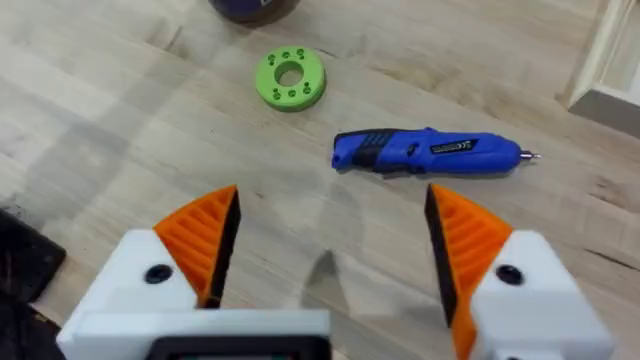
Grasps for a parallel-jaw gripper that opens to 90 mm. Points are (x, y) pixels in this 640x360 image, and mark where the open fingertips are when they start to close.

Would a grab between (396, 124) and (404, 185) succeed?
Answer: Yes

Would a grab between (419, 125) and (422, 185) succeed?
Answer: Yes

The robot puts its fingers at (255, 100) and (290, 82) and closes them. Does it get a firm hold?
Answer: Yes

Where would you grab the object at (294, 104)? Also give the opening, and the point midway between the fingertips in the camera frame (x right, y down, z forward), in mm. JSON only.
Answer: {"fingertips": [[293, 81], [331, 68]], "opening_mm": 52, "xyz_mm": [-16, -130, 478]}

